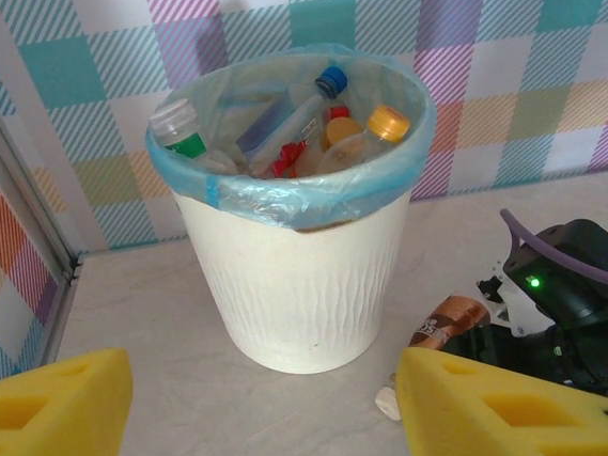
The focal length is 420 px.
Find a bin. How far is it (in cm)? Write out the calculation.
Pixel: (298, 253)
Edge pixels: (197, 254), (426, 152)
Apparent span = √((426 - 197)² + (254 - 152)²) = 251 px
True span ≈ 23.1 cm
Distance = focal length · true span / apparent span = 420 · 23.1 / 251 = 38.7 cm
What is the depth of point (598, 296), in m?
0.29
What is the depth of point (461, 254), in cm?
62.1
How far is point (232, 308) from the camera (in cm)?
45.2
